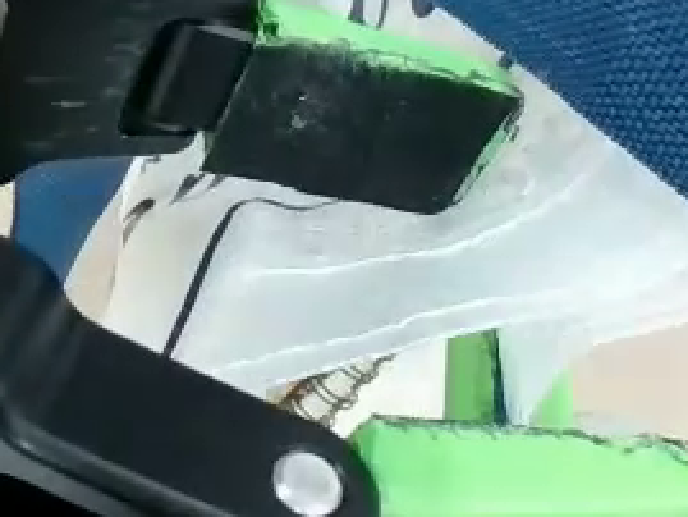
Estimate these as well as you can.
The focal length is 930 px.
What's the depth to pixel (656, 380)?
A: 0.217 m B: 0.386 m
B

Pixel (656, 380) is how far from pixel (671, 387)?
0.008 m.

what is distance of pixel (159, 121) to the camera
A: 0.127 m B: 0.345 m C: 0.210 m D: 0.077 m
A

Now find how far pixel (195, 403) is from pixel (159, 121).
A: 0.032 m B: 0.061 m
B

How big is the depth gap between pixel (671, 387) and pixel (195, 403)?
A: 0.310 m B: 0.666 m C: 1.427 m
A

